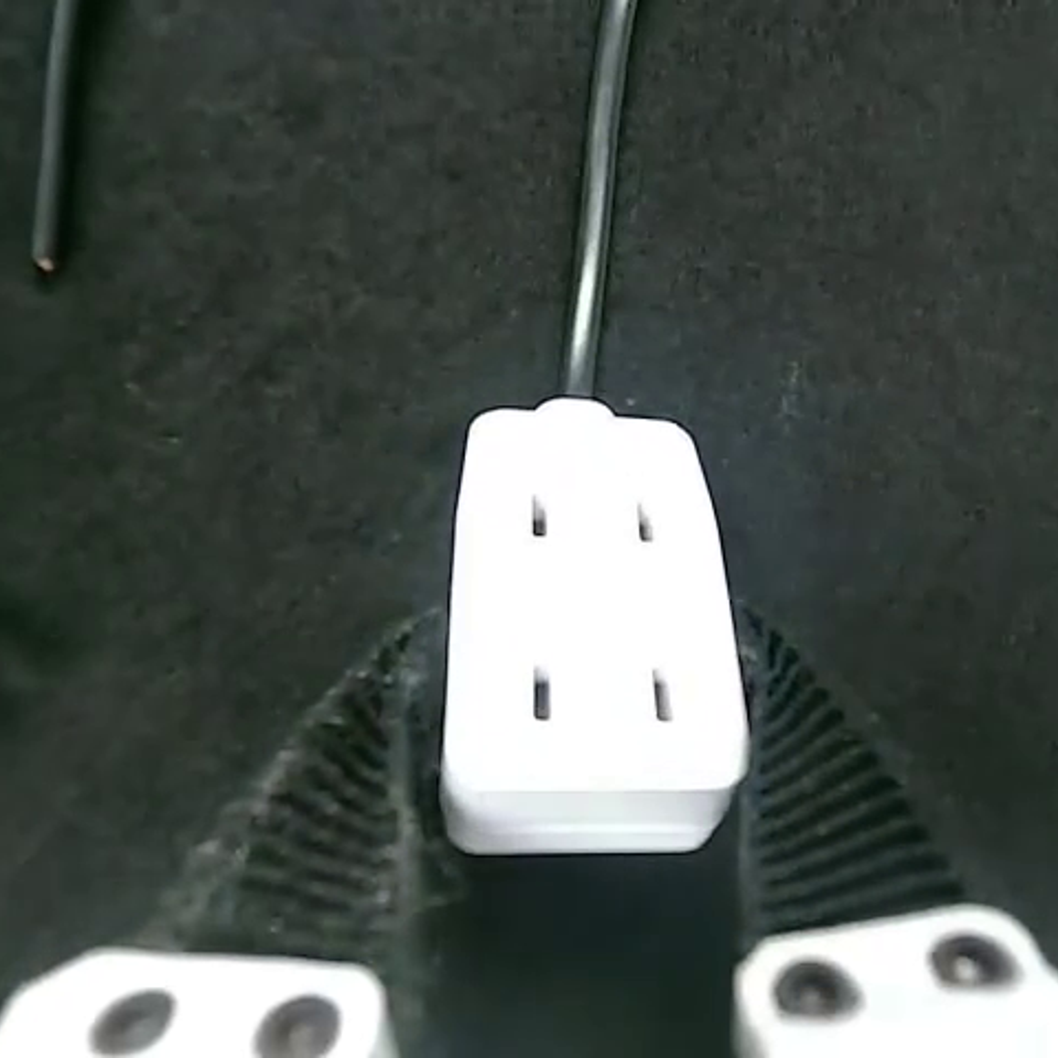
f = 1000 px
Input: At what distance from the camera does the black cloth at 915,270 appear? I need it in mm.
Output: 165
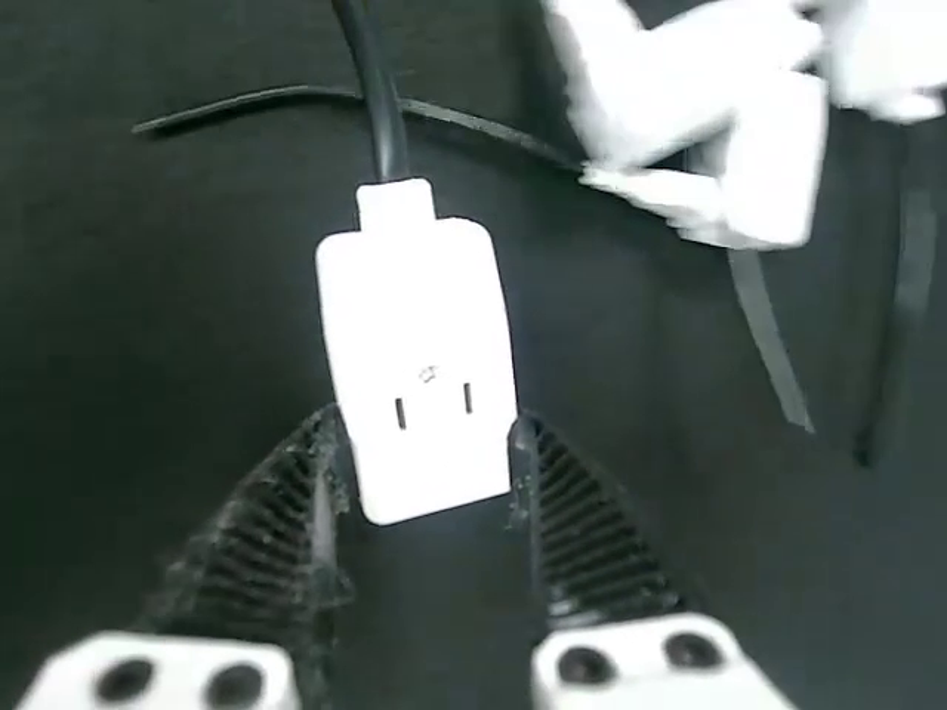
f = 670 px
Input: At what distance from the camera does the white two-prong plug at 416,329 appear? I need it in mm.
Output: 122
